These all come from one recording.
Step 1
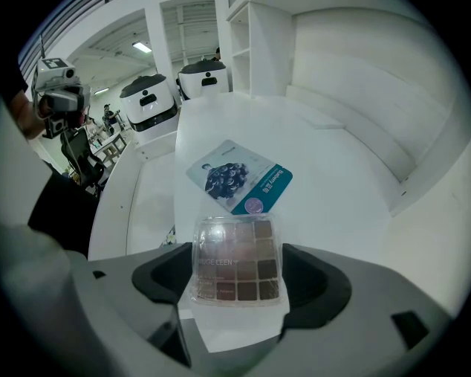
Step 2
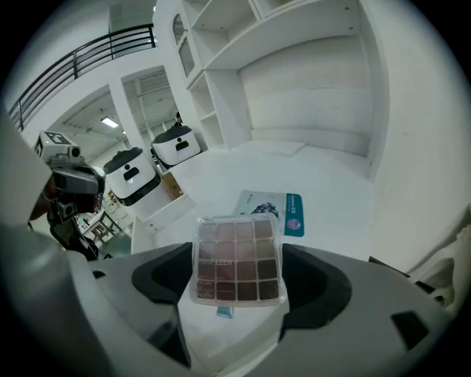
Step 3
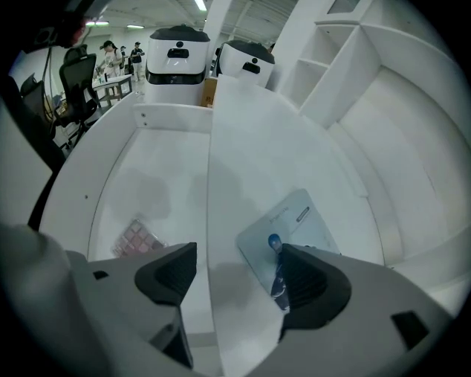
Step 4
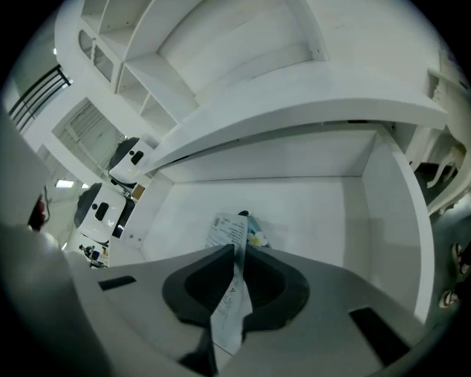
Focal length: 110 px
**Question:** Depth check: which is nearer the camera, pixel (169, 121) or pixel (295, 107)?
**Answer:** pixel (295, 107)

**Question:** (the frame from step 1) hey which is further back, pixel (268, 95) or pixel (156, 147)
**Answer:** pixel (268, 95)

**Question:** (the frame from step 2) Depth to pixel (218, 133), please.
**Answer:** approx. 0.875 m

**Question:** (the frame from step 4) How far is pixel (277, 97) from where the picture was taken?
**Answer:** approx. 0.082 m

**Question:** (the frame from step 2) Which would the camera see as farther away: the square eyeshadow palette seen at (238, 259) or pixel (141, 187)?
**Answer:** pixel (141, 187)

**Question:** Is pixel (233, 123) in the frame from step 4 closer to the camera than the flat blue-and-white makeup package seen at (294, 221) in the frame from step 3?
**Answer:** yes

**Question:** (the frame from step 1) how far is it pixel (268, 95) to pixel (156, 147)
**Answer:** approx. 0.631 m

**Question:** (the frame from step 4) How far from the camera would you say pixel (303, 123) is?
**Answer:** approx. 0.067 m

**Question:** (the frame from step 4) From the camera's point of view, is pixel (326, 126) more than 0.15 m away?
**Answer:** no

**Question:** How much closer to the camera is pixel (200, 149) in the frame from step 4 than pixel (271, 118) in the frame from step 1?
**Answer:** 0.176 m

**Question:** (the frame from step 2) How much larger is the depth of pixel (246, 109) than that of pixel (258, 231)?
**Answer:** approx. 0.578 m

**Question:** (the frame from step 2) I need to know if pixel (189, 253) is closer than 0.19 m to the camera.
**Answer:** yes

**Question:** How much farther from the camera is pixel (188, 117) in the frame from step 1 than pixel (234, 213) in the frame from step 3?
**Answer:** 0.259 m

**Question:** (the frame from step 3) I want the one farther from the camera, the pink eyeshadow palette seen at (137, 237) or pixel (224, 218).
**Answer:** the pink eyeshadow palette seen at (137, 237)

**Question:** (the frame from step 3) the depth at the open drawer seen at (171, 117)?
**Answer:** approx. 0.274 m

